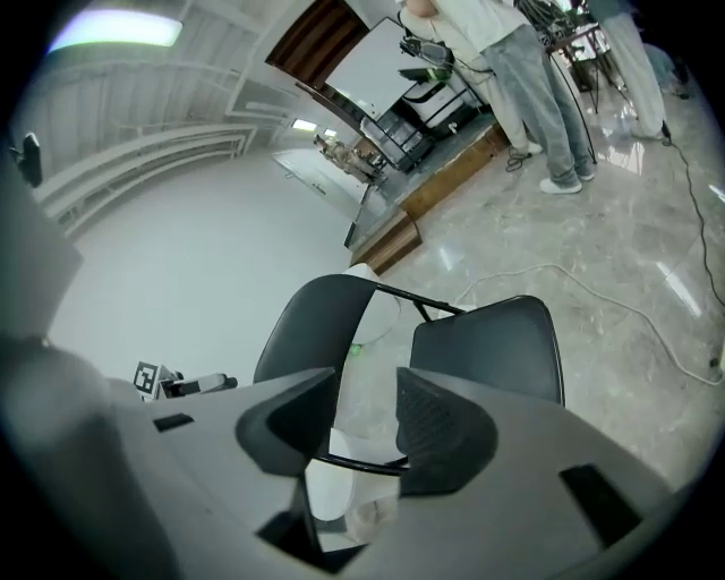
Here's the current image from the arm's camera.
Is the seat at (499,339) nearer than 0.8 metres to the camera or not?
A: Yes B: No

A: Yes

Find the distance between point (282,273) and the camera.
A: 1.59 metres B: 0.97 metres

A: 1.59 metres

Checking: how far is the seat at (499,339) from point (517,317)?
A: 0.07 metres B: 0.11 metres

A: 0.07 metres

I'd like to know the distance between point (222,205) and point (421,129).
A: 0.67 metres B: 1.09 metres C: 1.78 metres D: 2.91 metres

D: 2.91 metres

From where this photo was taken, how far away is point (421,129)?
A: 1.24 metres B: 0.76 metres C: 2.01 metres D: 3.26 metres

C: 2.01 metres

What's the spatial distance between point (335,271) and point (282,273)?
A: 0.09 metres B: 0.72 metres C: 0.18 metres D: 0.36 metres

B: 0.72 metres

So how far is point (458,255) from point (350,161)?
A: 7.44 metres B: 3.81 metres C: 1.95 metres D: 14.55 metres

B: 3.81 metres

